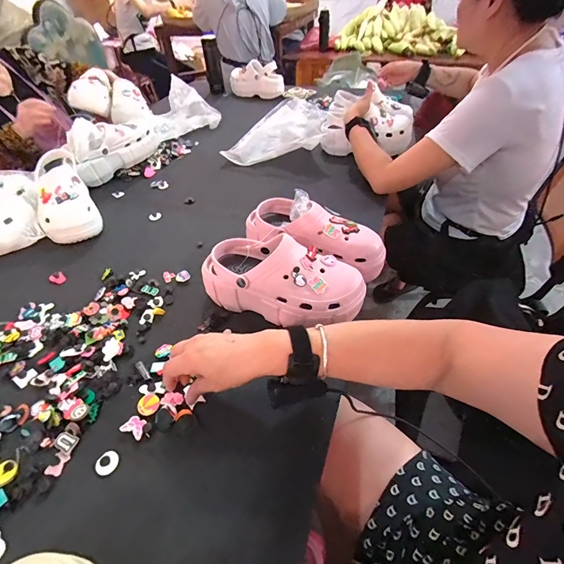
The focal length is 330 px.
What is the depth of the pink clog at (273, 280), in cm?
52.5
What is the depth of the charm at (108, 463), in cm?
39.6
